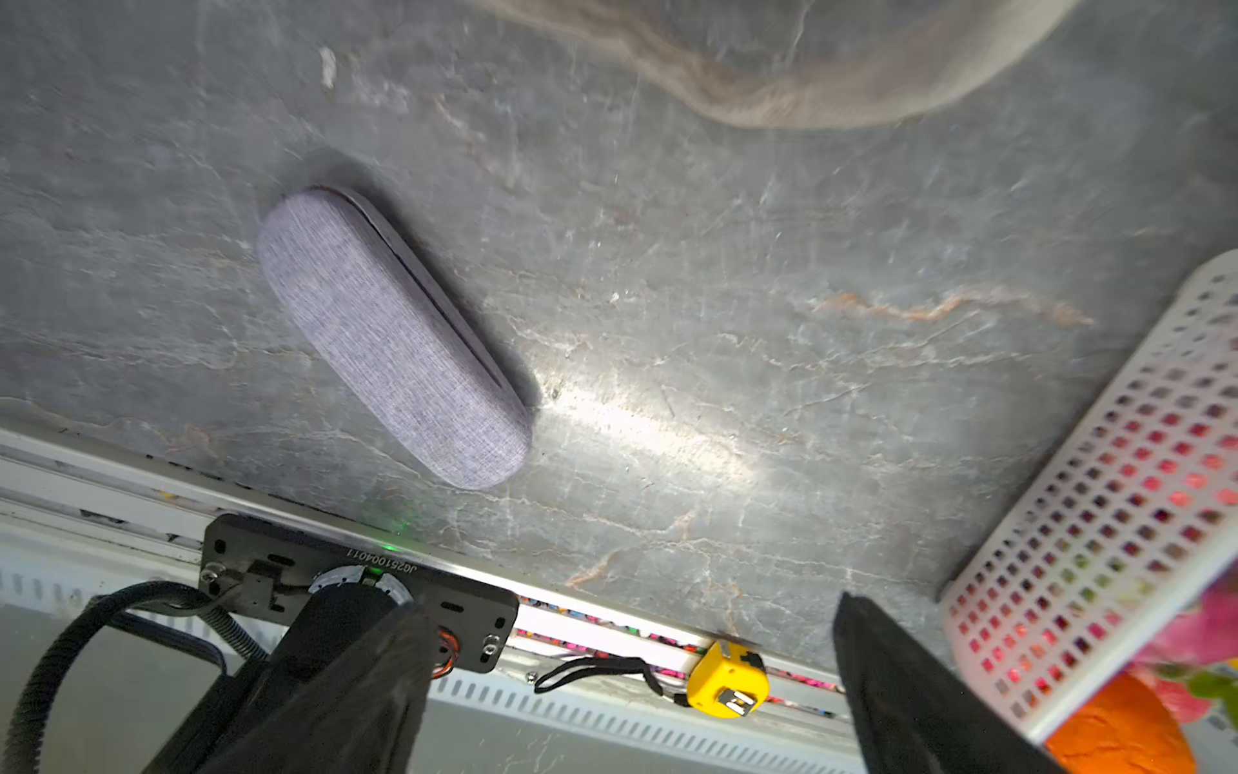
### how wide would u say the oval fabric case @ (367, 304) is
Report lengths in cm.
6.5 cm

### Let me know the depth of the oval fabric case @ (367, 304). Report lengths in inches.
7.8 in

